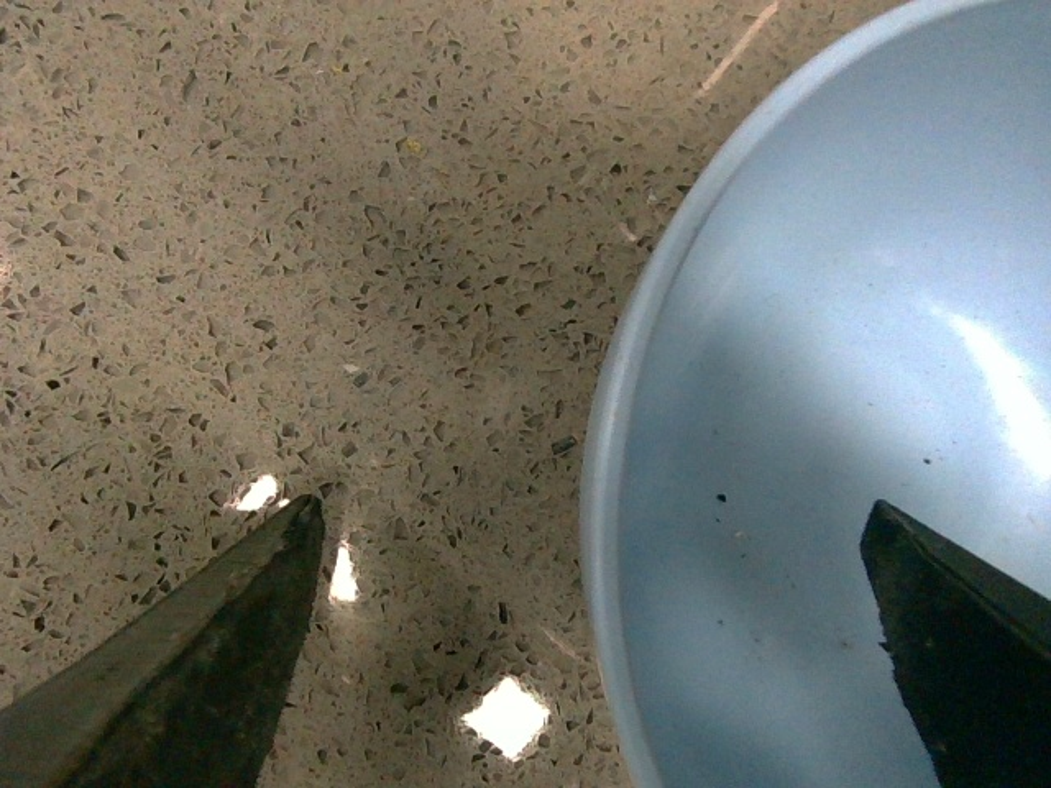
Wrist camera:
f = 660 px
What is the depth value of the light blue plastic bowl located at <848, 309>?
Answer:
4.9 in
